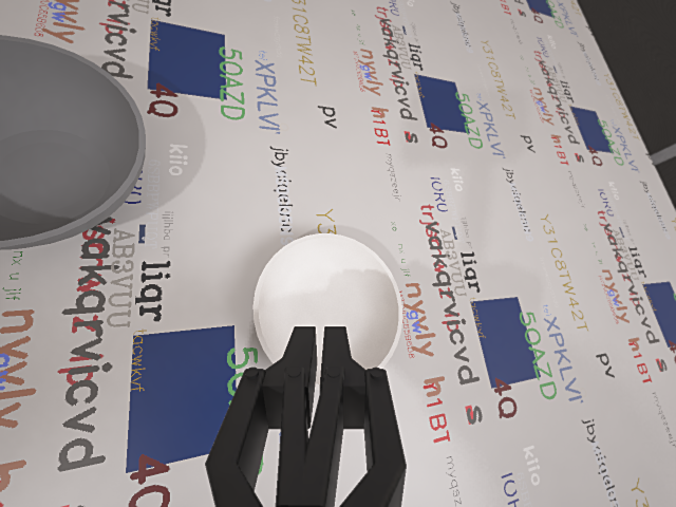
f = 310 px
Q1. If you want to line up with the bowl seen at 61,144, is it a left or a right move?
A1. Left

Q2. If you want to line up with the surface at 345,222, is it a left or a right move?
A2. Right

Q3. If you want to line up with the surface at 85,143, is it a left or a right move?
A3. Left

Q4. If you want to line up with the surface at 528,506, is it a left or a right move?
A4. Right

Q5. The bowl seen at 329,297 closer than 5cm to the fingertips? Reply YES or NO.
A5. NO

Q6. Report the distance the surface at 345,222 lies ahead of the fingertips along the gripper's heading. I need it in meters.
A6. About 0.120m

